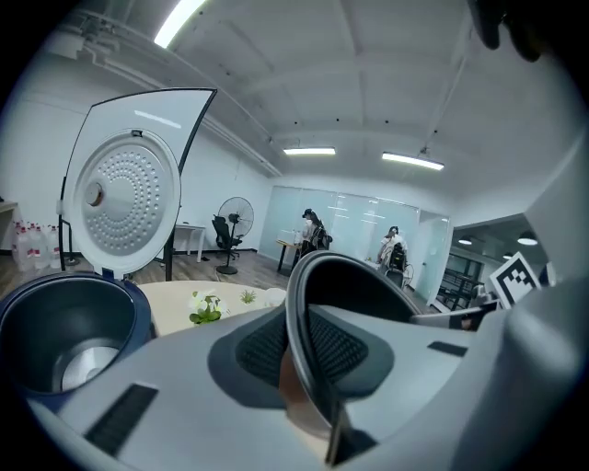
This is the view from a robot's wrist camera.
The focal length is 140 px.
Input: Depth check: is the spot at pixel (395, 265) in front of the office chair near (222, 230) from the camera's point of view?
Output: yes
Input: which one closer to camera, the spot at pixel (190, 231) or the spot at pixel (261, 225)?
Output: the spot at pixel (190, 231)
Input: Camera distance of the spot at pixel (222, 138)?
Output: 2.65 metres
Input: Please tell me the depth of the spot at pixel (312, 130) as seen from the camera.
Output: 2.91 metres
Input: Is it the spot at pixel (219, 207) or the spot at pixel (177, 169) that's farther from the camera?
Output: the spot at pixel (219, 207)
